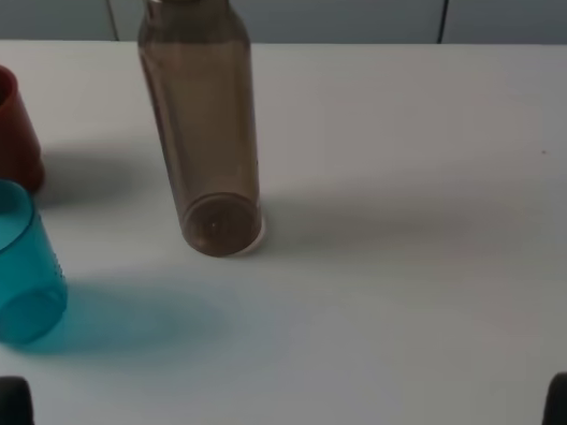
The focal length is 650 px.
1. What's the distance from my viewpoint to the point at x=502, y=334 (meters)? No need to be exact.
Roughly 0.38 m.
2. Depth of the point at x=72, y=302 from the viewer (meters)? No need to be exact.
Around 0.39 m.
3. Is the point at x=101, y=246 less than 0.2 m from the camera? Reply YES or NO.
NO
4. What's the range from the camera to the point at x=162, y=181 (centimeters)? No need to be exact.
Approximately 46 cm.
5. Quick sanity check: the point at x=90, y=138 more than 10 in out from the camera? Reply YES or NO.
YES
